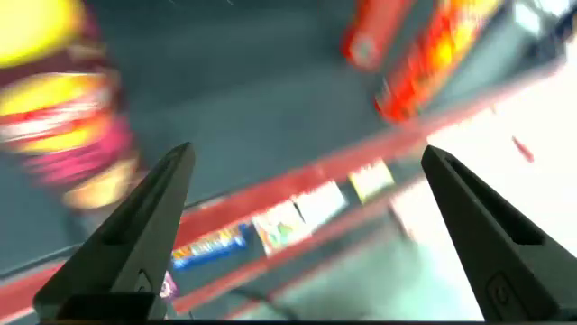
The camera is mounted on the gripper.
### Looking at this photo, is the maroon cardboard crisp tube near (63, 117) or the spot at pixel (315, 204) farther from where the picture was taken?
I think the spot at pixel (315, 204).

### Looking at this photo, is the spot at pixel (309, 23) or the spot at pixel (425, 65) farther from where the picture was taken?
I think the spot at pixel (309, 23).

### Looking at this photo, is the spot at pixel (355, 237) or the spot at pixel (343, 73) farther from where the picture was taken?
I think the spot at pixel (355, 237).

